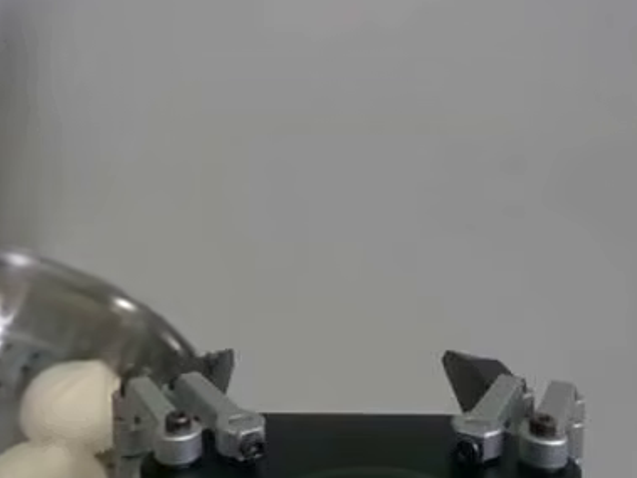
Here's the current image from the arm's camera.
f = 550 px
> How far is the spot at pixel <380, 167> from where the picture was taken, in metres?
0.54 metres
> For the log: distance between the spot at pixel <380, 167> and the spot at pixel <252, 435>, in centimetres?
42 centimetres
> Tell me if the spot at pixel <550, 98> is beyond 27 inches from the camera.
no
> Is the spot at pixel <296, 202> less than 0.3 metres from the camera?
no
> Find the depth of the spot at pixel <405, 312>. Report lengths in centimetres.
51 centimetres
